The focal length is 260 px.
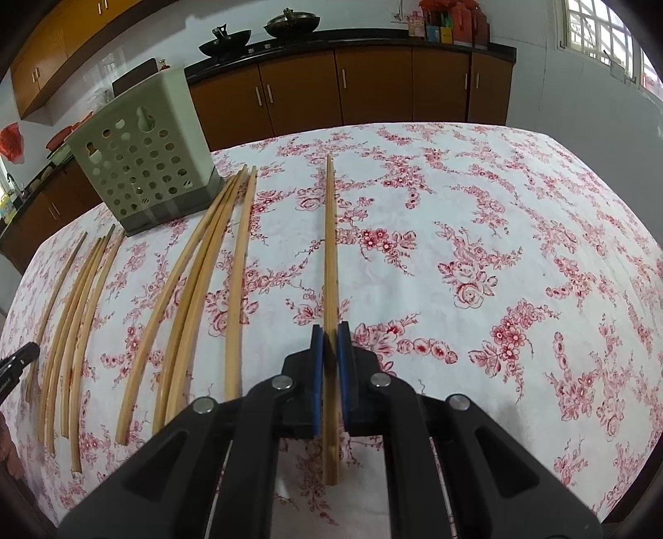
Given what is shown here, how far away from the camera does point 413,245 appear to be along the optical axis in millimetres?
164

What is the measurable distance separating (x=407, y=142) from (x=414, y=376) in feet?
0.882

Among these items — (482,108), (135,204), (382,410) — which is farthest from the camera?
(482,108)

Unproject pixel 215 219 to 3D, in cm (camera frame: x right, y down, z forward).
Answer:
(-10.0, -4.4, 20.3)

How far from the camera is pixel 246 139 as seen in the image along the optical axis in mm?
1204

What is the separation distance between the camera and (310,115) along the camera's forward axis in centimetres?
116.6

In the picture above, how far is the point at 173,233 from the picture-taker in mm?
207

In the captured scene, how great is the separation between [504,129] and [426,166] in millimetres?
259

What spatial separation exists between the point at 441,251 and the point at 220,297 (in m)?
0.149

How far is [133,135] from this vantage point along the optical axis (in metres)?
0.145

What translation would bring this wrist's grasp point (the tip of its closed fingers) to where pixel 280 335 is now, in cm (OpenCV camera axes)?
(-2.8, -0.1, 0.5)

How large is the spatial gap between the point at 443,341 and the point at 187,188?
0.242 m

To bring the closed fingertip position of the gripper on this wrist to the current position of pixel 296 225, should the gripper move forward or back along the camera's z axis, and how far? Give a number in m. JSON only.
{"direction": "forward", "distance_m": 0.061}

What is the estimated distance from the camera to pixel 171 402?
0.353 ft

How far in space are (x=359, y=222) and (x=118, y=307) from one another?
212mm

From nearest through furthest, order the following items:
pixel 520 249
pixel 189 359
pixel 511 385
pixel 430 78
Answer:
pixel 511 385 < pixel 189 359 < pixel 520 249 < pixel 430 78

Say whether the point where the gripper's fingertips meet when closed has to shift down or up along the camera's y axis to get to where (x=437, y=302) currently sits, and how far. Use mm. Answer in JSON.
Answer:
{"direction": "up", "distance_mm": 18}

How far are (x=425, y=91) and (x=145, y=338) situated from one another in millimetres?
1565

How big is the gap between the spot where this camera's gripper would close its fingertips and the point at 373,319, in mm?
25

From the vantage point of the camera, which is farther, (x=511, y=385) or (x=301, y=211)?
(x=301, y=211)

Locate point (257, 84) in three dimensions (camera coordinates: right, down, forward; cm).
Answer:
(-36.2, -92.4, 97.8)

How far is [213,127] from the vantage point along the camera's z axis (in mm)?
1099

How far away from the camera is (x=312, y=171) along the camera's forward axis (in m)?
0.242

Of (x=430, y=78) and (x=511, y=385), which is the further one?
(x=430, y=78)

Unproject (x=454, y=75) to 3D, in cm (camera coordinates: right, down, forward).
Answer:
(70.5, -111.3, 100.0)

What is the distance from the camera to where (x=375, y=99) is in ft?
3.705

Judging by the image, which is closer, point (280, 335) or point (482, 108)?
point (280, 335)
